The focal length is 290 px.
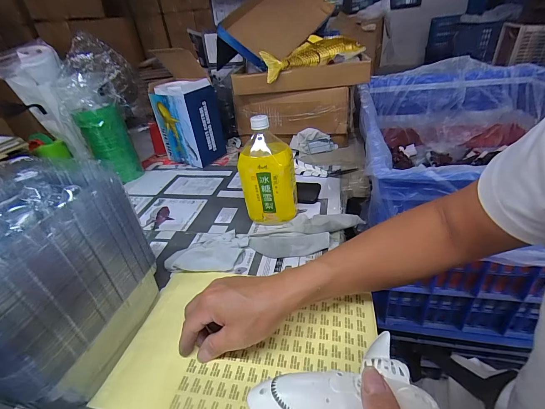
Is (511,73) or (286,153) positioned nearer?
(286,153)

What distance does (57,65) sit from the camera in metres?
0.728

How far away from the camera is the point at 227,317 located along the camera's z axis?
31.3cm

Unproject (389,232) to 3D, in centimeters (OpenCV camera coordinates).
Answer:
(14.7, 3.5, 35.9)

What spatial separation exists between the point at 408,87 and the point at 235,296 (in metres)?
1.136

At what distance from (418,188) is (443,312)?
1.209ft

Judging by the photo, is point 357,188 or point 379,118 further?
point 379,118

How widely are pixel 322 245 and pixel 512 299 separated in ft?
1.466

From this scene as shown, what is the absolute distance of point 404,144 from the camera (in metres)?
1.242

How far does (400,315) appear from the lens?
70.2 cm

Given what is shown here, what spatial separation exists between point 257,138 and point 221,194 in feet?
0.684

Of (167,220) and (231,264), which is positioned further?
(167,220)

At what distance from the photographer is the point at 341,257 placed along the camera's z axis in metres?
0.349

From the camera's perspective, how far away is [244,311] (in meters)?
0.312

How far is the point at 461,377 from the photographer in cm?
43.2

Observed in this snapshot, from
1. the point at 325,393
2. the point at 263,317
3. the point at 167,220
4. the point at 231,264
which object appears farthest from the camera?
the point at 167,220

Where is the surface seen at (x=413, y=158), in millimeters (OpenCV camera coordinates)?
(604, -197, 1228)

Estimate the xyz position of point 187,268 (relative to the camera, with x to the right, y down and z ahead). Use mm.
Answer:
(-139, 104, 466)

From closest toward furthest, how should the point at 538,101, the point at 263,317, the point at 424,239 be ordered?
the point at 263,317 → the point at 424,239 → the point at 538,101

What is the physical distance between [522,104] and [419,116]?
360 millimetres

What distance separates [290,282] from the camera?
328mm

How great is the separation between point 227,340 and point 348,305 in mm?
167

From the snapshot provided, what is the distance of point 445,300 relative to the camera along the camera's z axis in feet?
2.151
